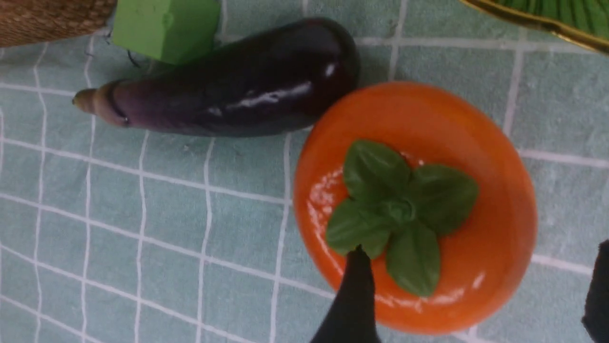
What's the range from the camera to the spot at <181, 161>? Use millimetres.

around 248mm

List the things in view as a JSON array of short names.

["eggplant", "orange fruit with green leaves", "green block", "brown woven-looking object", "green object with a yellowish rim", "checked cloth", "dark gripper fingers"]

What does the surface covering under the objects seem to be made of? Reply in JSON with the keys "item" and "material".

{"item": "surface covering", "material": "fabric"}

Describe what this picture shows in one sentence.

A dark purple eggplant and a round orange fruit with green leaves on top lie on a pale green cloth with white grid lines, with a green block and parts of other items at the edges and dark gripper fingers at the bottom and right.

